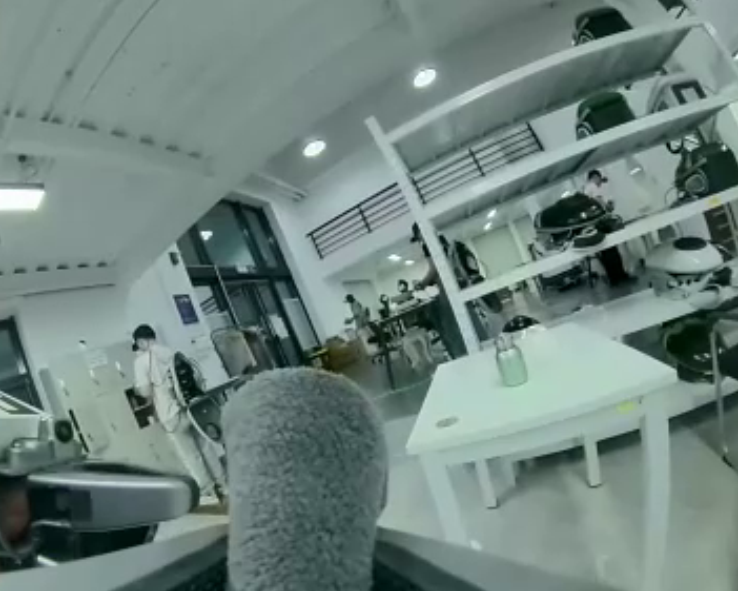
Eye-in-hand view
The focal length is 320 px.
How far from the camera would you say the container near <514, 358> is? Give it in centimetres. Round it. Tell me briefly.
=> The distance from the camera to the container near <514, 358> is 84 cm.
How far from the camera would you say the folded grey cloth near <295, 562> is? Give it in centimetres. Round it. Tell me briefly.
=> The distance from the camera to the folded grey cloth near <295, 562> is 5 cm.
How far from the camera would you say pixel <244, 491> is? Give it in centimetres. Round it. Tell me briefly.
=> The distance from the camera to pixel <244, 491> is 6 cm.
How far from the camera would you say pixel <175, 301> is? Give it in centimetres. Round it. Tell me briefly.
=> The distance from the camera to pixel <175, 301> is 388 cm.
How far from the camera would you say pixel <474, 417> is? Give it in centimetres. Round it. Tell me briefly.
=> The distance from the camera to pixel <474, 417> is 73 cm.
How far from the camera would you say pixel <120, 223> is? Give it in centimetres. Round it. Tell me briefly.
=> The distance from the camera to pixel <120, 223> is 260 cm.
